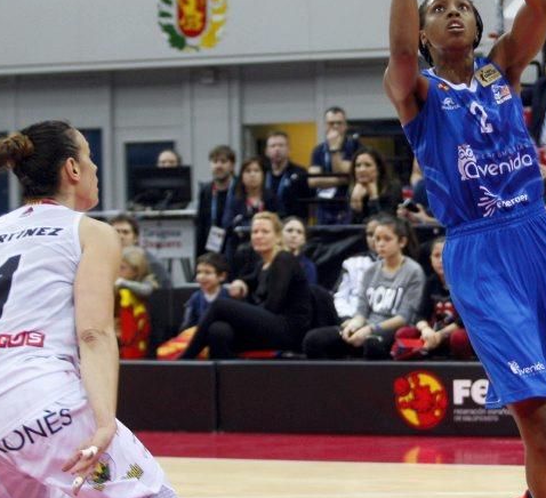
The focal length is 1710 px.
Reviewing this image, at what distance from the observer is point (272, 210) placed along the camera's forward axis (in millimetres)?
12931

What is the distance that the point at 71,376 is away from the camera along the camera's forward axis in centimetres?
391

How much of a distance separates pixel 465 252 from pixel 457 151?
0.30m

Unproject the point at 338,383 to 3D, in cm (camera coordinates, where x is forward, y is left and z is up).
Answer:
(1074, -41, -84)

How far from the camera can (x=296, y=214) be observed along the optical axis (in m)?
13.1

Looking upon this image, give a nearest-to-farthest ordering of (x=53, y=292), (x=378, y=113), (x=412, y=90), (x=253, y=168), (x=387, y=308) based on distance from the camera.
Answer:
(x=53, y=292)
(x=412, y=90)
(x=387, y=308)
(x=253, y=168)
(x=378, y=113)

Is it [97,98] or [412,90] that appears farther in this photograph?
[97,98]

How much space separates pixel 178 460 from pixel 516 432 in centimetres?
207

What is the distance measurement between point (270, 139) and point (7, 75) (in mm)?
7155

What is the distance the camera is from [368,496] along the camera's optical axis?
26.3 feet

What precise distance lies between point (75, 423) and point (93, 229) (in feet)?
1.60

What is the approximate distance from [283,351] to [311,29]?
6907 millimetres

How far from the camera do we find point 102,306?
395cm

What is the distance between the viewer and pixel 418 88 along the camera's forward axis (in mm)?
5105

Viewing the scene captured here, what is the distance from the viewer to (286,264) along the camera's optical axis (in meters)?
11.1

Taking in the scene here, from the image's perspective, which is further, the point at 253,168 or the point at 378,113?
the point at 378,113

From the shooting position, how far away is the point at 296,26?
691 inches

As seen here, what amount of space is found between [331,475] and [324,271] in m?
3.49

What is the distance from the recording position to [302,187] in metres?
13.1

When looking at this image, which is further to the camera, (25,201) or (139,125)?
(139,125)

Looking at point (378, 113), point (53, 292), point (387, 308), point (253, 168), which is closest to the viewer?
point (53, 292)

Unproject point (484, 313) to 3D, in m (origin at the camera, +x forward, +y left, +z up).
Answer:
(4.95, -0.62, -0.19)

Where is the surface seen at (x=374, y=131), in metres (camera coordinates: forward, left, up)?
(14.41, -0.86, 0.99)
